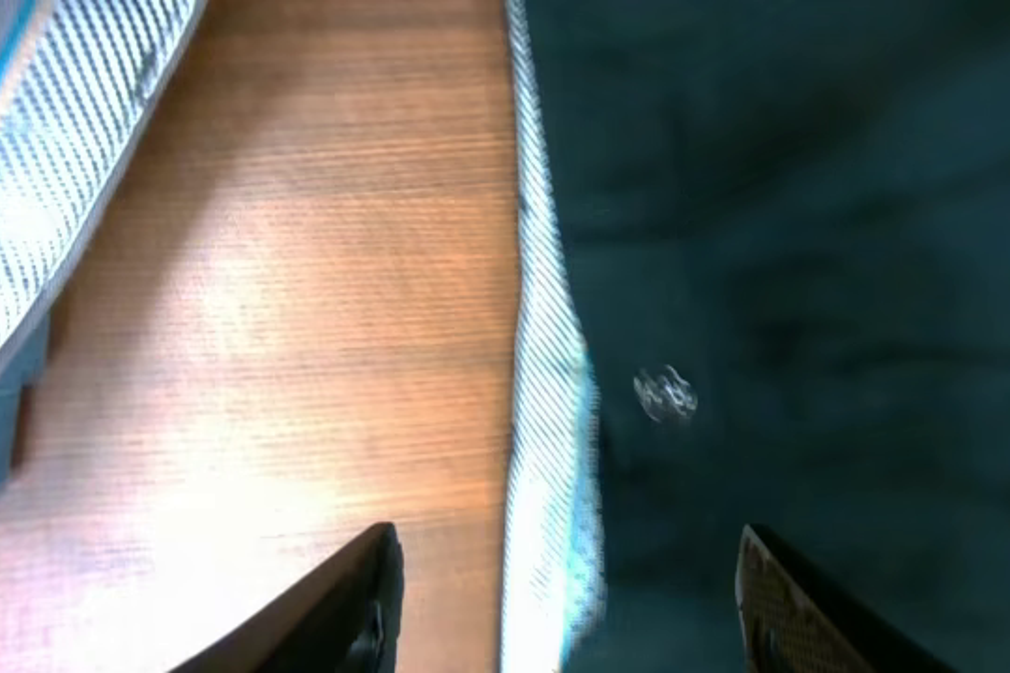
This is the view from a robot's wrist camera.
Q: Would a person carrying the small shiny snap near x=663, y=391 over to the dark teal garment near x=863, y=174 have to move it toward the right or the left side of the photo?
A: right
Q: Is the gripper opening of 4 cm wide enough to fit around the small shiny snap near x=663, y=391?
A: yes
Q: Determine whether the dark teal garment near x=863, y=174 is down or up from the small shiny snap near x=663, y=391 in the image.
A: up
